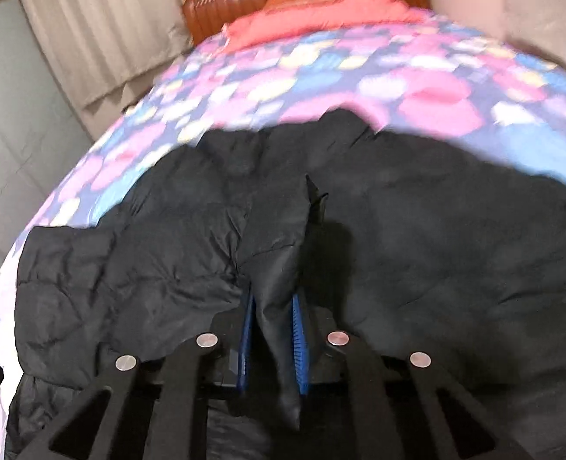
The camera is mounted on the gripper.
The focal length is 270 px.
Give the depth of point (154, 37) relative to the camera.
128.0 cm
Compute the norm of the vector from point (154, 37) to point (249, 66).
122.7 cm
How much distance separates the camera from point (125, 167)?
43.9 cm
Point (460, 173) is how far from the camera?
18.7 cm
i need the depth for point (318, 420)
10.5 cm
I need to know: is point (358, 80) nearer the camera than point (249, 66) is?
yep
